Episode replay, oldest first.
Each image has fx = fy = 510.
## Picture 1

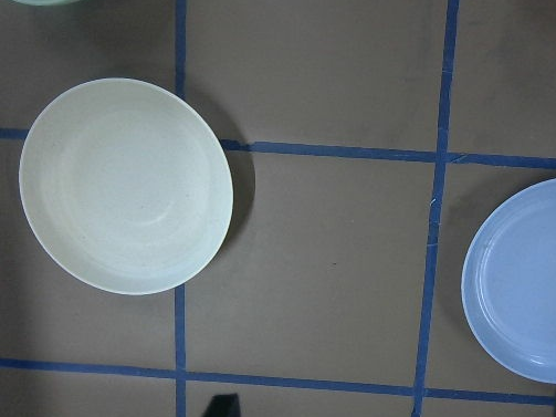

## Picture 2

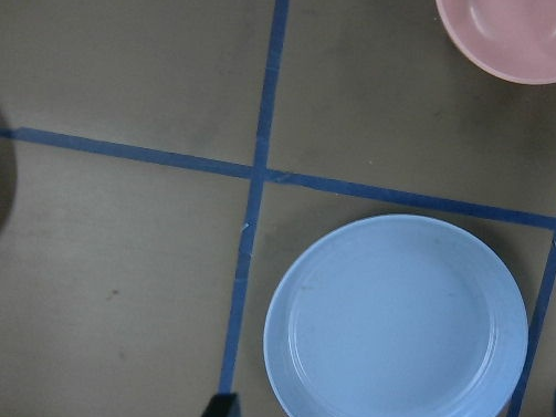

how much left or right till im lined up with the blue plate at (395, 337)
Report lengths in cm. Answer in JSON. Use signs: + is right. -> {"right_cm": 1.9}
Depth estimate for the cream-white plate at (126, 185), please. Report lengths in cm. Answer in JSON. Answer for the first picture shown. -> {"value_cm": 49.3}
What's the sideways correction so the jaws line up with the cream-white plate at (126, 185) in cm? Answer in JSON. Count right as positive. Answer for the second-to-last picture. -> {"right_cm": -23.3}
